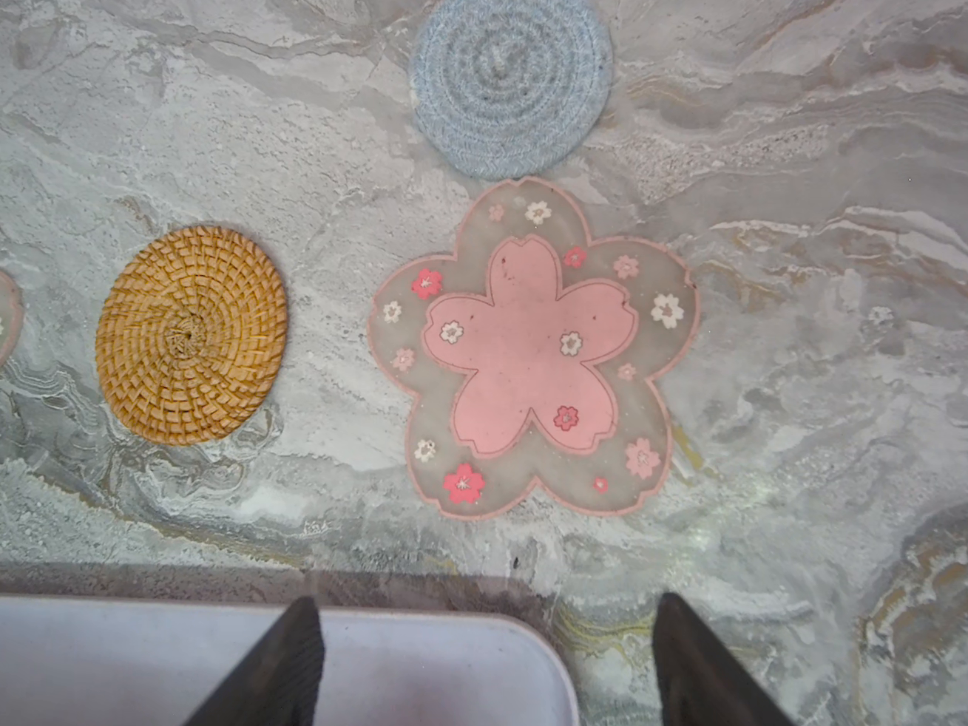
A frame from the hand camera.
the pale blue knitted coaster at [511, 62] in-plane end effector correction (inches) = right 0.5, up 3.7
the rattan coaster at [191, 336] sideways correction (inches) = left 6.0
the pale blue knitted coaster at [511, 62] depth along approach from fingertips (inches) = 9.1
the rattan coaster at [191, 336] depth along approach from fingertips (inches) = 6.7
